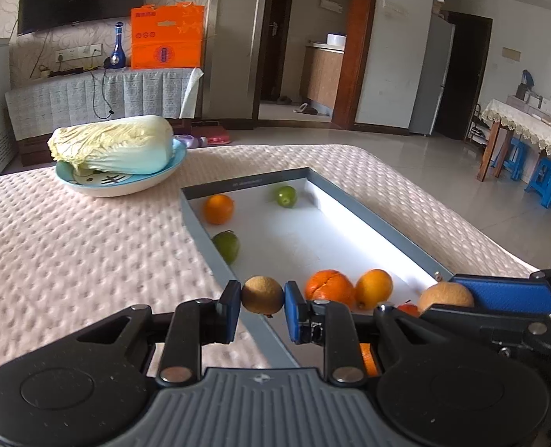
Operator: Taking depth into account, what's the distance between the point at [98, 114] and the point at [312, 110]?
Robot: A straight line from the point at [98, 114] to the point at [312, 110] would be 7 ft long.
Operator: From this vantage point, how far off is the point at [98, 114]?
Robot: From where the picture was taken, the point at [98, 114] is about 4 ft away.
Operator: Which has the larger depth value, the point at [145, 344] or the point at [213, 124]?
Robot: Checking the point at [145, 344] against the point at [213, 124], the farther from the camera turns out to be the point at [213, 124].
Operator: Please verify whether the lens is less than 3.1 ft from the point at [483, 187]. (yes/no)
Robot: no
